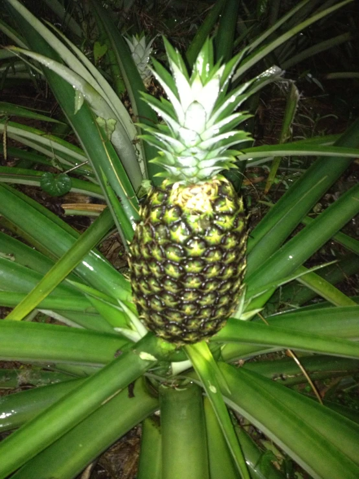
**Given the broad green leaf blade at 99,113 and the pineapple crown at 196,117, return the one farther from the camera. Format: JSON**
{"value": "broad green leaf blade"}

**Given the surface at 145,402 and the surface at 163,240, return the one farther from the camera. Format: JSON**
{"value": "surface at 145,402"}

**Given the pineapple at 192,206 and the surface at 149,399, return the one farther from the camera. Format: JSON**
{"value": "surface at 149,399"}

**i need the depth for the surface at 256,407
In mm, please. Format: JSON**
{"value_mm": 613}

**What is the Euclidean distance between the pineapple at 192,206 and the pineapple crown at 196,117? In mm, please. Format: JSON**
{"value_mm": 84}

